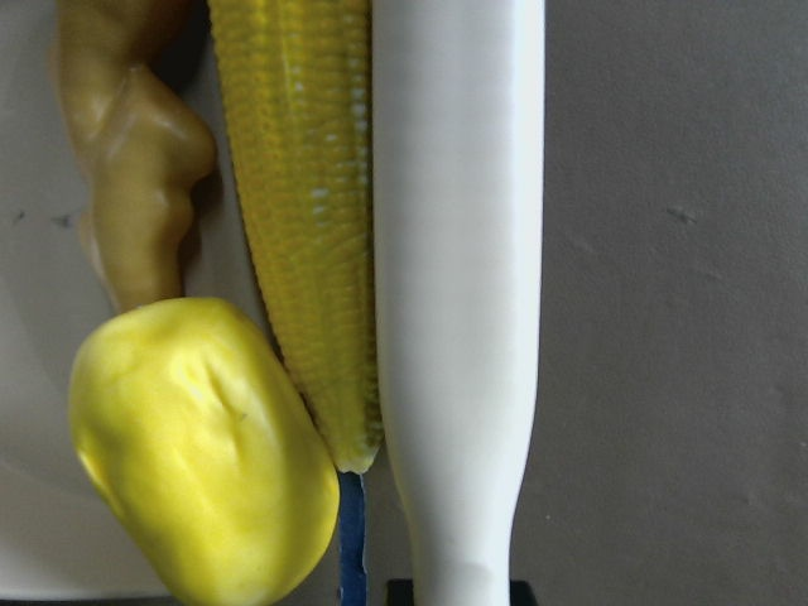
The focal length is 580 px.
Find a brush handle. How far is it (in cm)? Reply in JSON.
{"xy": [458, 63], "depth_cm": 10.5}
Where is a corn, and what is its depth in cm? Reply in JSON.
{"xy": [293, 57], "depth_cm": 12.9}
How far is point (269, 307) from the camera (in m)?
0.153
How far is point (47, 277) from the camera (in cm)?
21.6
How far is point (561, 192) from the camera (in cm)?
18.6
